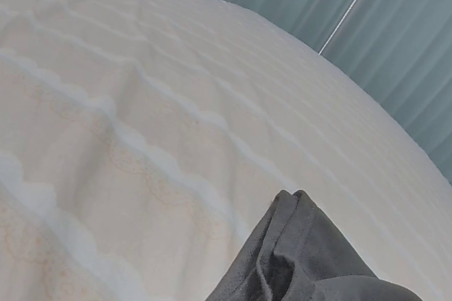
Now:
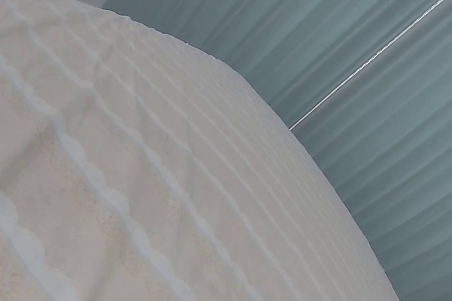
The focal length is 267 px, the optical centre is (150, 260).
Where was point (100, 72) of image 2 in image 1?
[144, 28]
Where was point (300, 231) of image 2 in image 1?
[365, 140]
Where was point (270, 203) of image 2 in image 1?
[331, 117]
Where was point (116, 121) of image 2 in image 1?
[180, 62]
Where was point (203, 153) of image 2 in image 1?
[260, 79]
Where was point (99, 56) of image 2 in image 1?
[135, 16]
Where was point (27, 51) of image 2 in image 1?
[74, 23]
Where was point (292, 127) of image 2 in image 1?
[319, 52]
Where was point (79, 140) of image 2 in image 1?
[161, 78]
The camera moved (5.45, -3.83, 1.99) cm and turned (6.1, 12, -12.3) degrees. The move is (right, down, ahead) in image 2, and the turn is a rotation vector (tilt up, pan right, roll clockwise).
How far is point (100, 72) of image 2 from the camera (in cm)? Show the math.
Match in image 1: (144, 28)
Lens distortion: too large to triangulate
Depth ≈ 29.0 cm
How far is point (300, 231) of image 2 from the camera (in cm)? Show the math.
Match in image 1: (365, 140)
Lens distortion: too large to triangulate
Depth ≈ 41.3 cm
